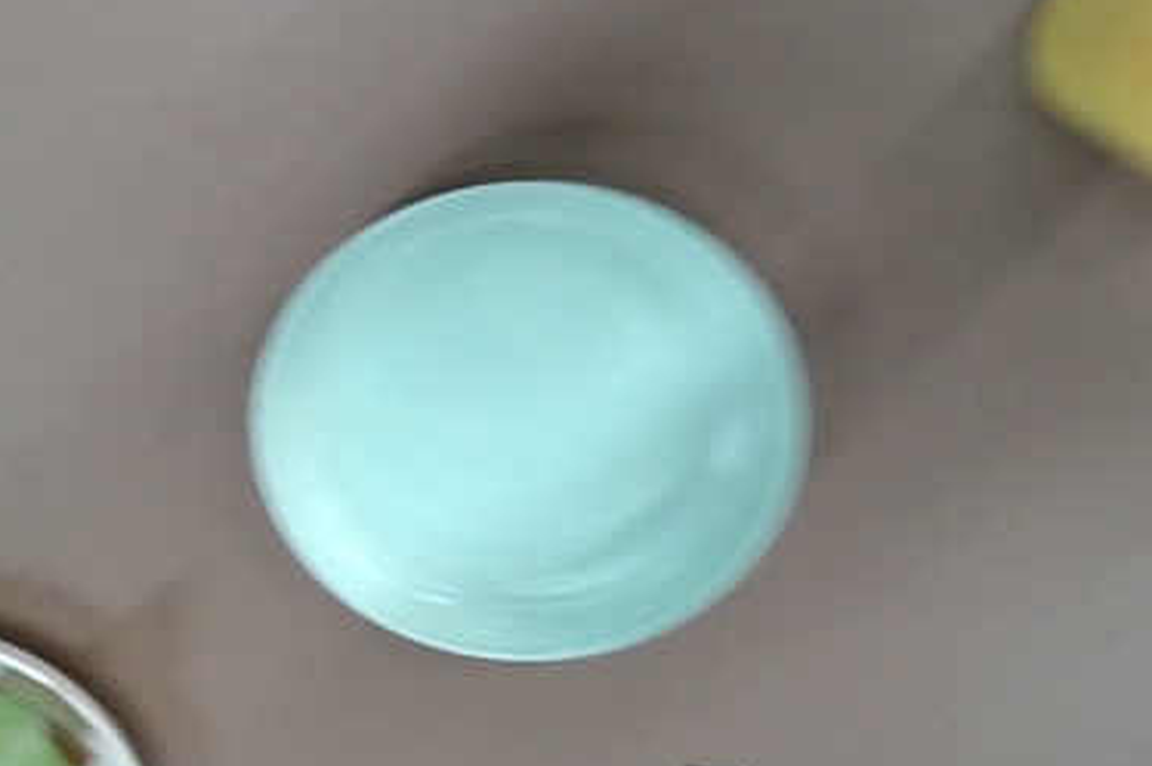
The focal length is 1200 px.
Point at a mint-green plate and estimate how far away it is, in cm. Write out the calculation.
Pixel: (532, 418)
Opposite edges: (251, 421), (807, 421)
Span in the image = 807 - 251 = 556 px
True span ≈ 20.3 cm
Distance = focal length · true span / span in the image = 1200 · 20.3 / 556 = 43.8 cm
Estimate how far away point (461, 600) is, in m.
0.486
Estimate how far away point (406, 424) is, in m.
0.459
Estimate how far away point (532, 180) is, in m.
0.422
